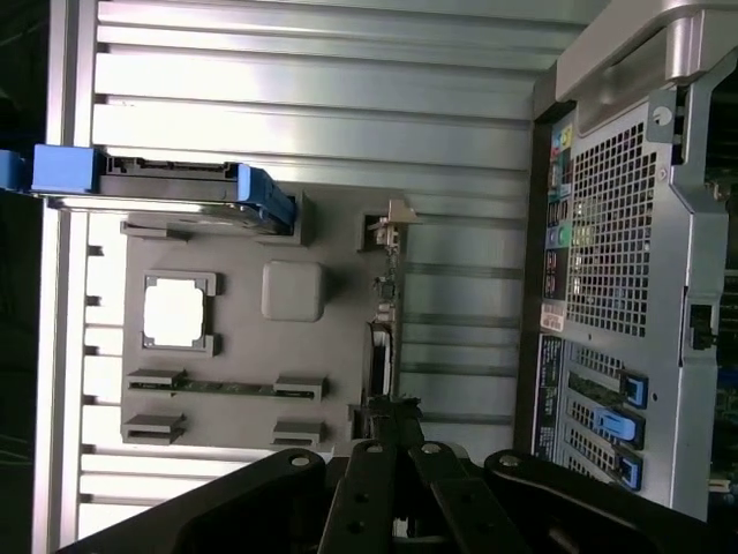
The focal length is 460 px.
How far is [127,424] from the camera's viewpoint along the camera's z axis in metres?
0.334

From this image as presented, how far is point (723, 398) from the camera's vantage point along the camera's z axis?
1.153ft

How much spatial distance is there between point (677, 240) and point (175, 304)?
31.6cm

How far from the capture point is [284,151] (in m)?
0.359

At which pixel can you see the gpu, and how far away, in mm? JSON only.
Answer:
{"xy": [383, 342], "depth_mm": 285}

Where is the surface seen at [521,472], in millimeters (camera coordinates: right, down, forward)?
(34, 42, 99)

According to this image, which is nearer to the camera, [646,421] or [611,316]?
[646,421]

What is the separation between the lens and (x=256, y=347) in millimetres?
356

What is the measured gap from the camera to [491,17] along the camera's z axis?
0.355 metres

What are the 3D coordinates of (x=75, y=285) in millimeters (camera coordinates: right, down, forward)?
(-234, 2, 359)

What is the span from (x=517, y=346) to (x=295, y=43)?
29.5cm

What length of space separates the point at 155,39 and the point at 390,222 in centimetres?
26.9

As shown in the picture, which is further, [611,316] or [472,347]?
[472,347]

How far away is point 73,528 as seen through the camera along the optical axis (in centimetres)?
36.6

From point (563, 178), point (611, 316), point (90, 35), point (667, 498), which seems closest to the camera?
point (667, 498)

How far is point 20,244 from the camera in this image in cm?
121.9

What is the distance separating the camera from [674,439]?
0.198 metres

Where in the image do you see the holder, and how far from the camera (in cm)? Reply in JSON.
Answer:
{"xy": [300, 387], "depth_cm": 33.4}

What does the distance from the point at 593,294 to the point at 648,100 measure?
0.113m
